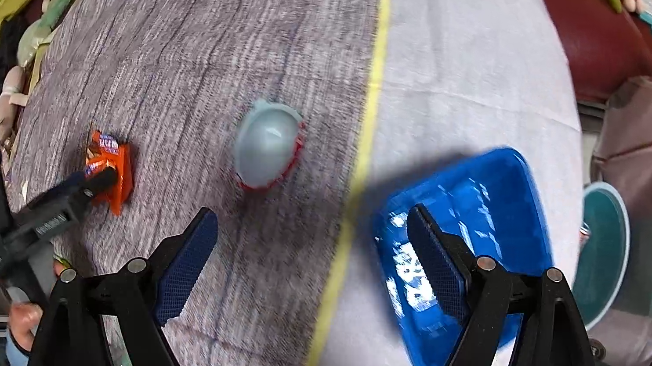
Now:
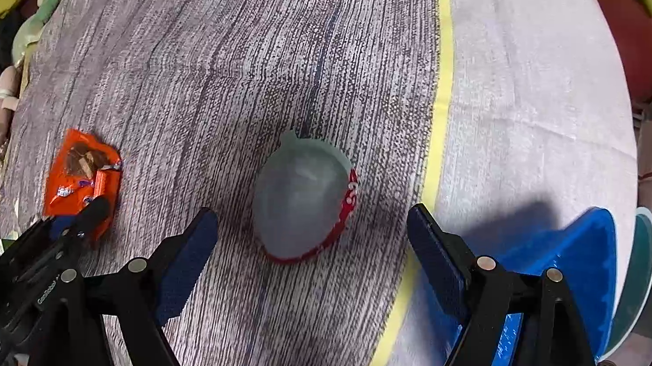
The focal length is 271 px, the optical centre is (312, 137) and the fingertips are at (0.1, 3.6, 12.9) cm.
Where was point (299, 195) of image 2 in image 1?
[266, 139]
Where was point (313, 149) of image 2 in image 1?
[277, 110]
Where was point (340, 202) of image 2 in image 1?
[294, 143]
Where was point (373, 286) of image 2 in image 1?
[323, 215]
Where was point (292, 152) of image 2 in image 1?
[263, 112]
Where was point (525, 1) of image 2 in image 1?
[460, 4]
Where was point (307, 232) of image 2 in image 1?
[272, 167]
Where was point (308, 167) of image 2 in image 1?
[273, 121]
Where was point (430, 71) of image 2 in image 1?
[366, 59]
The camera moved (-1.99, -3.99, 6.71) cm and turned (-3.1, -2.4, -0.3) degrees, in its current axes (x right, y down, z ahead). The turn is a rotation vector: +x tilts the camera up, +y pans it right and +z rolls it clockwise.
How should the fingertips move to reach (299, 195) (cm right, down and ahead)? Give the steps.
Match in image 1: (266, 139)
Lens distortion: small
Corrected for the turn = (266, 139) rotated by (3.1, 2.4, 0.3) degrees = (278, 124)
Parallax in y = 124 - 195 = -71 px
Pixels from centre = 124 - 137 = -13 px
Depth = (focal length · move down - pixels from centre · move ahead) / parallax = (271 · (-3.99) - (-13) · 6.71) / (-71) = (-1081.29 - (-87.23)) / (-71) = -994.06 / (-71) = 14.0 cm
Right of the camera = (x - centre x) · depth / focal length = (299 - 312) · 14.0 / 271 = -0.7 cm
Down from the camera = (y - centre y) · depth / focal length = (195 - 137) · 14.0 / 271 = 3.0 cm
Offset = (right, down, depth) - fingertips = (-0.7, 3.0, 14.0) - (0.1, 3.6, 12.9) = (-0.8, -0.6, 1.1) cm
Is that point where the fingertips would close? maybe
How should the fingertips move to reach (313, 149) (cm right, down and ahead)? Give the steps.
Match in image 1: (277, 110)
Lens distortion: small
Corrected for the turn = (277, 110) rotated by (3.1, 2.4, 0.3) degrees = (288, 95)
Parallax in y = 95 - 149 = -54 px
Pixels from centre = 95 - 137 = -42 px
Depth = (focal length · move down - pixels from centre · move ahead) / parallax = (271 · (-3.99) - (-42) · 6.71) / (-54) = (-1081.29 - (-281.82)) / (-54) = -799.47 / (-54) = 14.8 cm
Right of the camera = (x - centre x) · depth / focal length = (313 - 312) · 14.8 / 271 = 0.1 cm
Down from the camera = (y - centre y) · depth / focal length = (149 - 137) · 14.8 / 271 = 0.7 cm
Offset = (right, down, depth) - fingertips = (0.1, 0.7, 14.8) - (0.1, 3.6, 12.9) = (0.0, -2.9, 1.9) cm
Is that point where the fingertips would close? no
